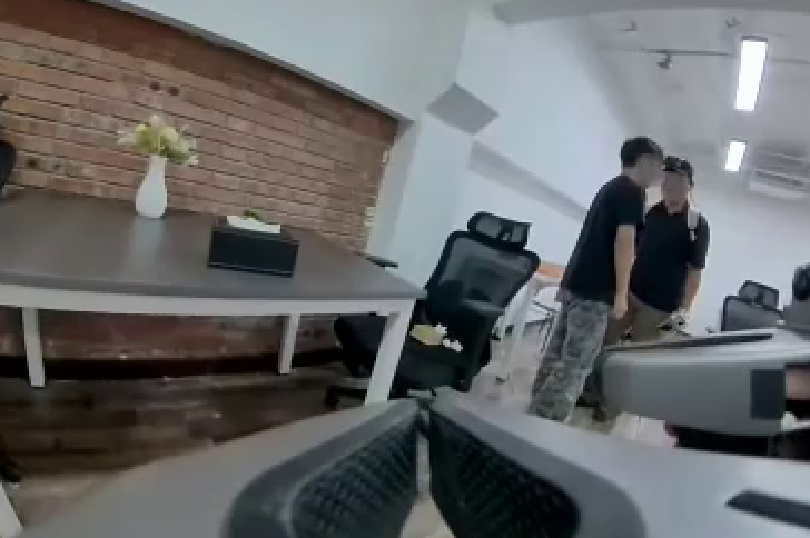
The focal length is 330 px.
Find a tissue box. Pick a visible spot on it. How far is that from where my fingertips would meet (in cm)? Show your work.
Where the fingertips would meet: at (445, 397), depth ≈ 11.0 cm
Tissue box: at (252, 250), depth ≈ 73.6 cm
Forward = object depth - fingertip depth = 73.6 - 11.0 = 62.6 cm
Right of the fingertips ≈ -40.5 cm
Down from the fingertips ≈ -3.8 cm
Straight-line distance = sqrt(forward^2 + right^2 + down^2) = sqrt(62.6^2 + (-40.5)^2 + (-3.8)^2) = 74.7 cm
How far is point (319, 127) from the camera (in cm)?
147.4
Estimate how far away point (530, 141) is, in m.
2.455
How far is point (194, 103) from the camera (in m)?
1.084
